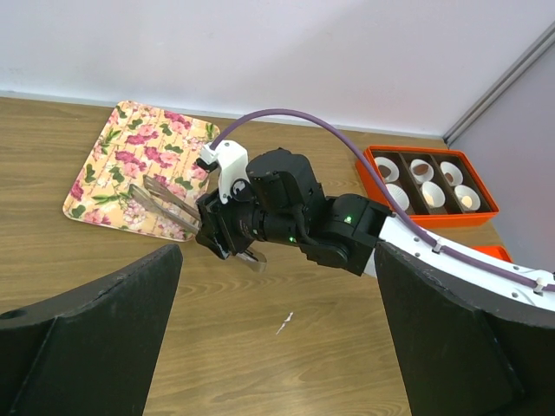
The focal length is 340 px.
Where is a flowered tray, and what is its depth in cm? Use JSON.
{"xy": [145, 139], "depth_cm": 66.4}
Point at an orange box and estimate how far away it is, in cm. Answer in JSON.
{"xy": [465, 218], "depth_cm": 78.6}
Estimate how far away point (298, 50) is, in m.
0.697
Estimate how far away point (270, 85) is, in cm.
75.7
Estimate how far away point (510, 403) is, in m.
0.066
